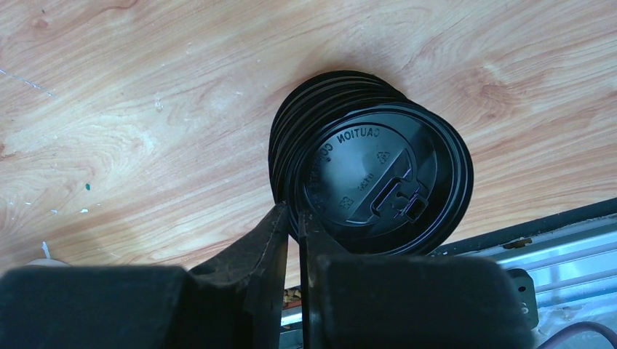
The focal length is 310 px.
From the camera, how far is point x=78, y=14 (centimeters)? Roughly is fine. 19
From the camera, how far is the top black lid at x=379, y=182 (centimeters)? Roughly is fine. 16
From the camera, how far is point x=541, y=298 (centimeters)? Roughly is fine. 28
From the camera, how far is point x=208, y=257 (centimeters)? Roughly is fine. 27
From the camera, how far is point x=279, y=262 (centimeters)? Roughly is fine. 12
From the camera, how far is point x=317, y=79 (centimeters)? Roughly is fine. 18
